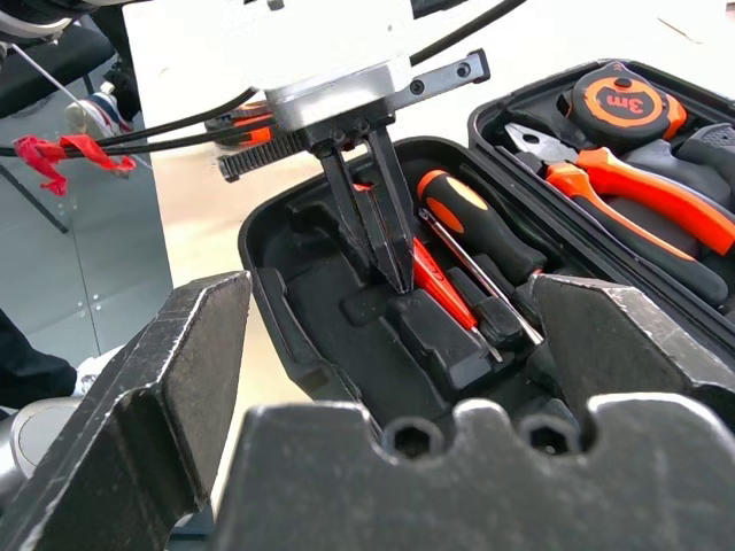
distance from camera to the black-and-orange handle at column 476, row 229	8.9 in
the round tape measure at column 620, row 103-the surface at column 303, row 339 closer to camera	the surface at column 303, row 339
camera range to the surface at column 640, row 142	9.5 in
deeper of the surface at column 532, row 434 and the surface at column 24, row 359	the surface at column 24, row 359
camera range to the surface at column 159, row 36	17.4 in
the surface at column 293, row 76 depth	5.6 in
